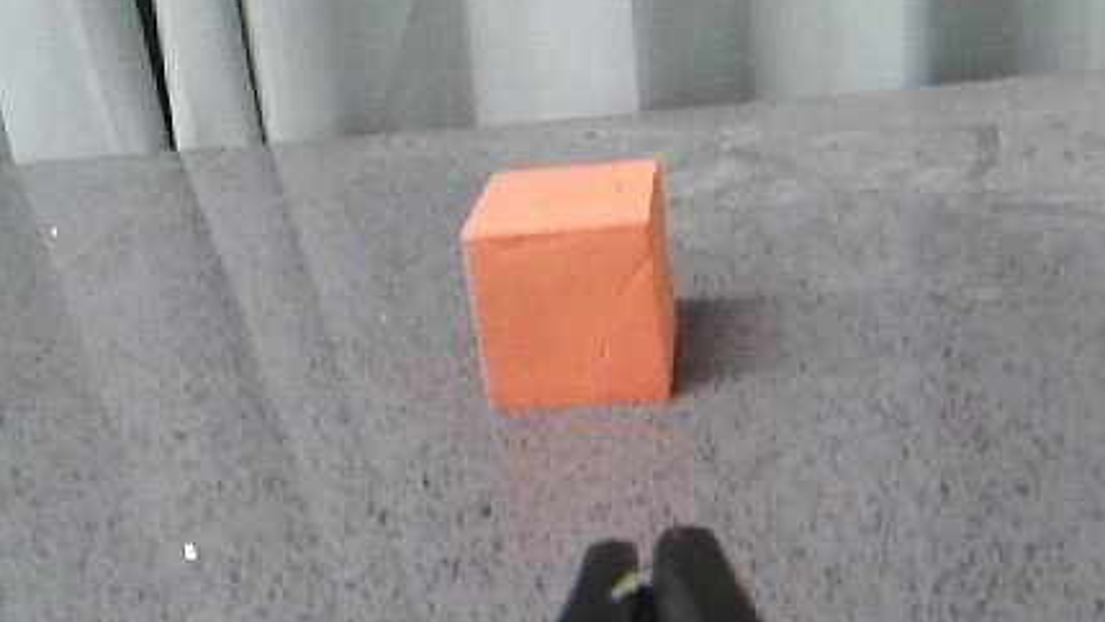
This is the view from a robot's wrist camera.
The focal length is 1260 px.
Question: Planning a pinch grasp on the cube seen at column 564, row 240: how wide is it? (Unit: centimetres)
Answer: 6.2 cm

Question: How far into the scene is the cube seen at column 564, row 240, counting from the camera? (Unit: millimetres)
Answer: 389 mm

